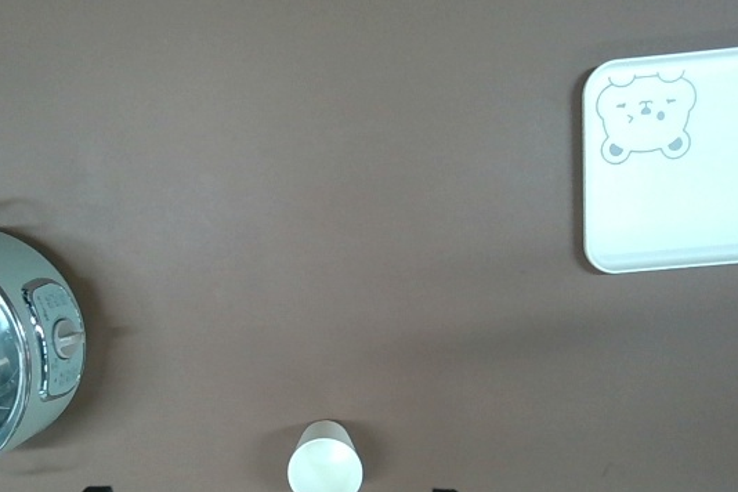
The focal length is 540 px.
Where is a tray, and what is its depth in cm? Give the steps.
Location: (668, 158)
Edge pixels: (662, 55), (662, 270)
Apparent size = 270 − 55 = 215 px
Real size ≈ 22.3 cm
Distance from the camera = focal length × real size ÷ apparent size = 540 × 22.3 ÷ 215 = 56.0 cm
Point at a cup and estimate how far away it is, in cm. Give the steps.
Location: (325, 463)
Edge pixels: (294, 449), (361, 482)
Apparent size = √((361 − 294)² + (482 − 449)²) = 75 px
Real size ≈ 7.6 cm
Distance from the camera = focal length × real size ÷ apparent size = 540 × 7.6 ÷ 75 = 54.7 cm
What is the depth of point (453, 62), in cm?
56.4
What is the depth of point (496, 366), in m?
0.611
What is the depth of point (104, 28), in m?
0.570
